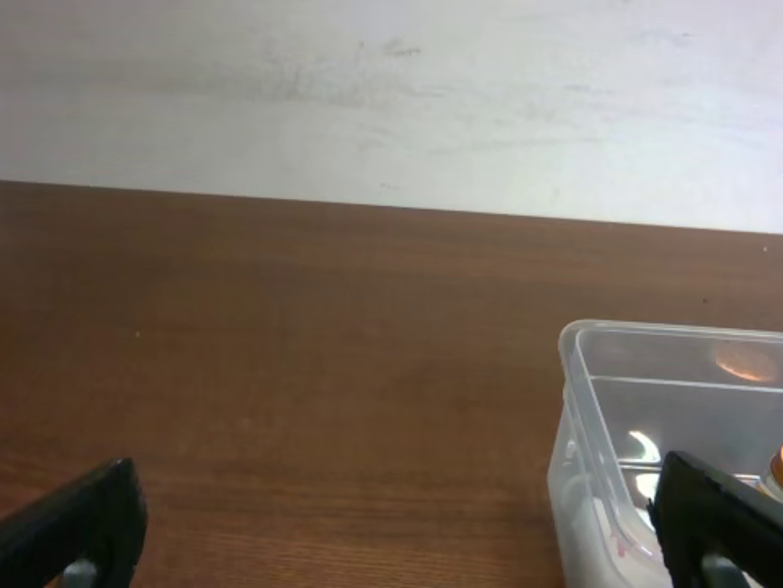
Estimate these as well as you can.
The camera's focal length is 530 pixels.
Operator: What's the left-right separation from the fingertips to the container at (716, 392)? Measure in centimeters. Roughly is fine. Say it as you would aloud.
Robot: Seventeen centimetres to the right.
Operator: How far should the end effector advance along its axis to be level with the container at (716, 392)? Measure in centimeters. Roughly is fine. Say it as you would aloud.
Robot: Sixteen centimetres.
